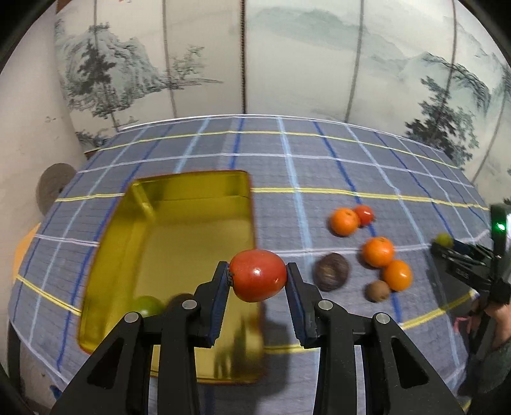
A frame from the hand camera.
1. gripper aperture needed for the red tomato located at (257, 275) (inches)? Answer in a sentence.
The real-world width of the red tomato located at (257, 275) is close to 1.2 inches.
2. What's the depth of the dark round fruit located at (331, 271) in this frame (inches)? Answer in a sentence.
The dark round fruit located at (331, 271) sits 7.2 inches from the camera.
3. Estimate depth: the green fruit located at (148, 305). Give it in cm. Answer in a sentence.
Seen from the camera, the green fruit located at (148, 305) lies at a depth of 14.8 centimetres.
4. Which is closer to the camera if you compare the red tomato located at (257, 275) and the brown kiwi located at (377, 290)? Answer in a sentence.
The red tomato located at (257, 275) and the brown kiwi located at (377, 290) differ in depth, and the closer of them is the red tomato.
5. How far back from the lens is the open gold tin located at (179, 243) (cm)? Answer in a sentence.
The distance between the lens and the open gold tin located at (179, 243) is 23.4 centimetres.
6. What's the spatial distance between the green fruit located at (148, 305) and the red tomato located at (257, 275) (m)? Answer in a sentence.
The real-world distance between the green fruit located at (148, 305) and the red tomato located at (257, 275) is approximately 0.122 metres.
